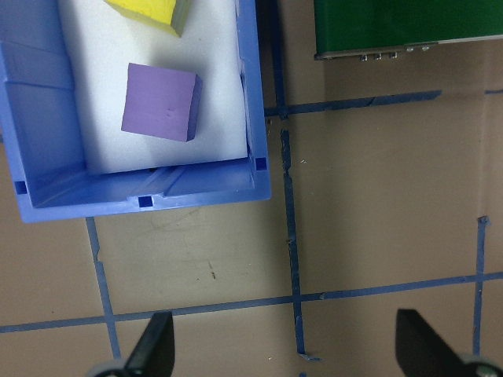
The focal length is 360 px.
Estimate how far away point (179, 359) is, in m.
0.48
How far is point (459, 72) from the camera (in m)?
0.41
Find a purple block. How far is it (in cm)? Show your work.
Pixel: (161, 102)
Opposite edges: (156, 136), (165, 68)
Span in the image = √((165 − 156)² + (136 − 68)²) = 69 px
True span ≈ 5.9 cm
Depth = focal length × true span ÷ span in the image = 360 × 5.9 ÷ 69 = 30.8 cm
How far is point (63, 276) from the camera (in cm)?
45.0
